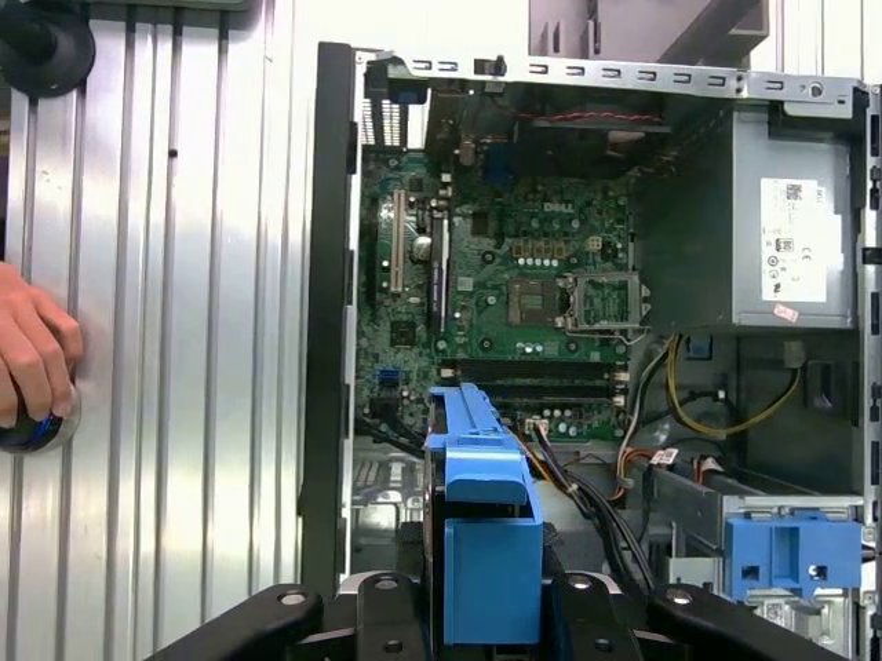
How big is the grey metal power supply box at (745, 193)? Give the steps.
Physical size ≈ 13.9 cm
Endpoints: (744, 109), (747, 328)
Apparent size = √((747 − 744)² + (328 − 109)²) = 219 px
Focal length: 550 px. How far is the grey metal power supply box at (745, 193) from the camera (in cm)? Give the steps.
Depth = focal length × physical size ÷ apparent size = 550 × 13.9 ÷ 219 = 34.9 cm
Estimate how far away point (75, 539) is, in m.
0.46
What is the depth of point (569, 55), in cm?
49.1
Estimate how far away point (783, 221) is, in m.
0.34
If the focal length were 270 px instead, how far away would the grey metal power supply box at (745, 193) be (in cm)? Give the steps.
Depth = focal length × physical size ÷ apparent size = 270 × 13.9 ÷ 219 = 17.1 cm
